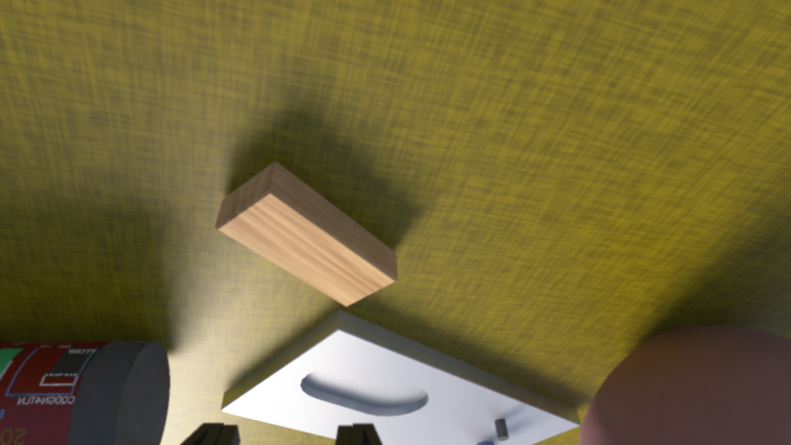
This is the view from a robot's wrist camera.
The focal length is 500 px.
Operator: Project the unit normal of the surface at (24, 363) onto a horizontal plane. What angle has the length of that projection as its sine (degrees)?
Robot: 74
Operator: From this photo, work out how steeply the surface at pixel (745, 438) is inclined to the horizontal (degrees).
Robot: 87
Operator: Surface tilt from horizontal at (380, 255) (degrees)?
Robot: 90
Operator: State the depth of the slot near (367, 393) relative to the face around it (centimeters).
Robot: 0.5
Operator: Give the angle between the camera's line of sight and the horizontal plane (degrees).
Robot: 43
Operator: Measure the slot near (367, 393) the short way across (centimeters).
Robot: 3.7
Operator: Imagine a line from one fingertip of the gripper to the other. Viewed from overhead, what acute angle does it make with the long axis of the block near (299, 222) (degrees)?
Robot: 52
